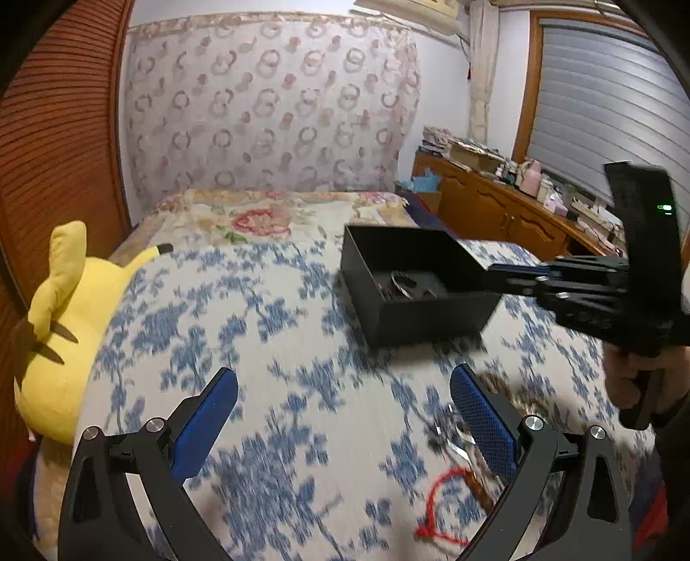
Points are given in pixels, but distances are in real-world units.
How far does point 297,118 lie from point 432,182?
1126mm

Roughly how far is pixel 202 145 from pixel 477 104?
2.187 meters

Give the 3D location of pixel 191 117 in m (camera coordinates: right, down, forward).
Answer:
(-1.095, -1.263, 1.349)

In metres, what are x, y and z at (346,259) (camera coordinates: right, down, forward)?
(0.002, -0.037, 0.280)

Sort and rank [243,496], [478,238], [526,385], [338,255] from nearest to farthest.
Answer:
[243,496], [526,385], [338,255], [478,238]

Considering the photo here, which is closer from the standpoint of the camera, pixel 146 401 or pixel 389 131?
pixel 146 401

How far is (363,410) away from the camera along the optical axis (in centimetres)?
17.7

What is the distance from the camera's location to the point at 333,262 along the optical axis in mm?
325

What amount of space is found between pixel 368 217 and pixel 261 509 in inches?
46.71

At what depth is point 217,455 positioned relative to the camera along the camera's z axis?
0.439ft

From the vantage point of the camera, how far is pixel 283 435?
0.155 metres

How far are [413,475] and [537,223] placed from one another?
1.507 metres

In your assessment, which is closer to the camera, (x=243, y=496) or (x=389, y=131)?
(x=243, y=496)

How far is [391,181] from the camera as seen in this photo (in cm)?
214.8

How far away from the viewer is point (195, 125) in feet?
4.593

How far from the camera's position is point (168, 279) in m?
0.263

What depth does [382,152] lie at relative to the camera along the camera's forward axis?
196.6cm

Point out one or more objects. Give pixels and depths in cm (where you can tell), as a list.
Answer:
- yellow plush toy (64, 324)
- red cord (444, 505)
- blurred chain (453, 431)
- black open box (413, 281): 28.3 cm
